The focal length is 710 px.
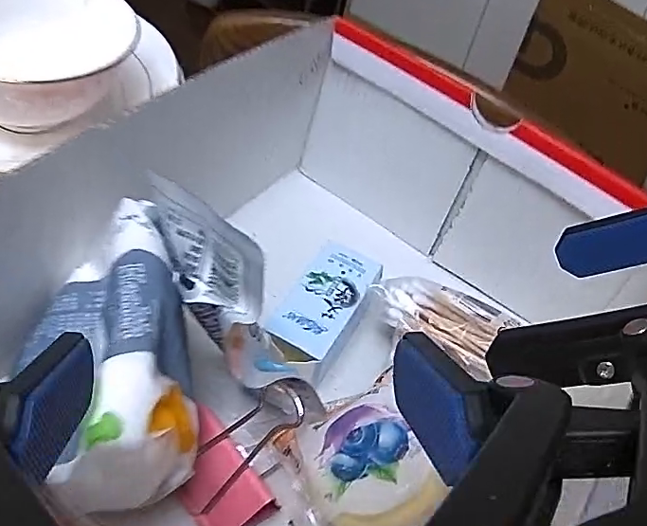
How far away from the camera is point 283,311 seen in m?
0.318

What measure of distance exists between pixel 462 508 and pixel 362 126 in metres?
0.337

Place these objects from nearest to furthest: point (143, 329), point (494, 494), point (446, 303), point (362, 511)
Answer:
point (494, 494), point (143, 329), point (362, 511), point (446, 303)

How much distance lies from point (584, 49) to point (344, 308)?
4.863 ft

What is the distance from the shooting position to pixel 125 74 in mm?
393

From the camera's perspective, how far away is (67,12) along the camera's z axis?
1.205 ft

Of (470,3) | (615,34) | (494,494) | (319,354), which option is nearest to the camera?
(494,494)

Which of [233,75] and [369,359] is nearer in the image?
[233,75]

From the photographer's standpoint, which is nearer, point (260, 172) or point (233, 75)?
point (233, 75)

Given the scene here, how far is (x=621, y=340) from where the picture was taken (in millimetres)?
164

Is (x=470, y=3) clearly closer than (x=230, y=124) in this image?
No

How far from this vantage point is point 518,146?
1.124 feet

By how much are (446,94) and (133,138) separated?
0.532 ft

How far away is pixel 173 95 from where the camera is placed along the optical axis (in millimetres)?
285

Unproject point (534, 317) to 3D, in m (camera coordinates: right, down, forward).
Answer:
(0.120, 0.033, 0.391)

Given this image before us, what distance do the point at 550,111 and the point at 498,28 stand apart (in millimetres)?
309

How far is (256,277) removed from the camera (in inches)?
9.34

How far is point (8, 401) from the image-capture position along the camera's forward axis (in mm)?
103

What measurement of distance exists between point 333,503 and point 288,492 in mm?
36

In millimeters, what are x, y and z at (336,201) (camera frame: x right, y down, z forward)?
(8, -37, 427)

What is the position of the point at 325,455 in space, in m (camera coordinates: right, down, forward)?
(0.002, 0.073, 0.264)

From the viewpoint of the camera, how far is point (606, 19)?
1.521 meters

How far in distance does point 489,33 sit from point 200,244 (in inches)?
70.49
